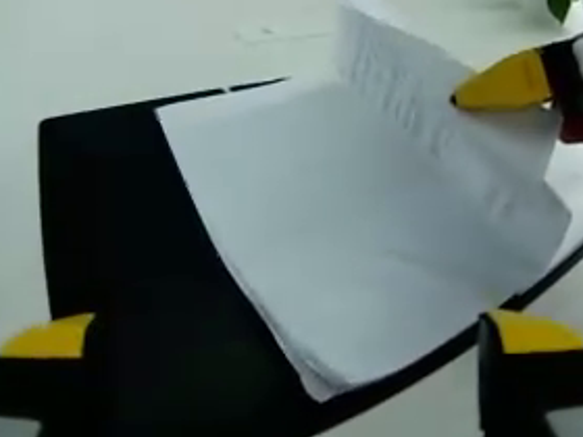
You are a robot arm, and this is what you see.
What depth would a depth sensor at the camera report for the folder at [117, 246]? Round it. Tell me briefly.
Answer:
Around 27 centimetres.
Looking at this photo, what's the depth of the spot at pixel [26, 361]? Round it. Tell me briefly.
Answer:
Somewhere near 8 centimetres.
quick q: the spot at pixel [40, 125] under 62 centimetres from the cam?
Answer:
yes
